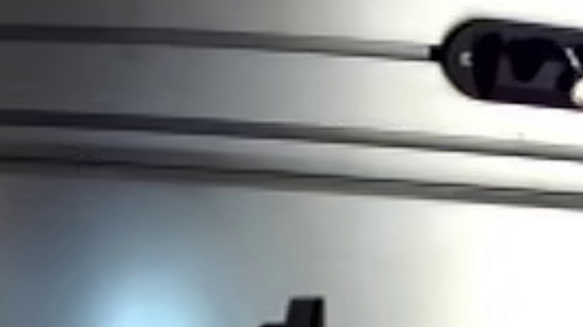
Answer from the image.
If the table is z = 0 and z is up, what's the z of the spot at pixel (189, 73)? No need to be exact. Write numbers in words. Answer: zero centimetres
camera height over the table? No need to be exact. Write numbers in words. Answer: forty-five centimetres
